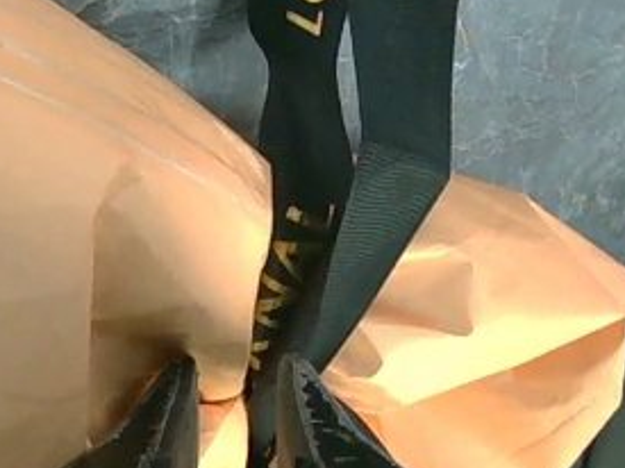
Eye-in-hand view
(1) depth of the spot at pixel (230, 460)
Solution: Close to 17.0 centimetres.
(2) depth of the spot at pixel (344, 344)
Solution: Close to 18.0 centimetres.
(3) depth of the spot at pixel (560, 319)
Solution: Close to 20.6 centimetres.
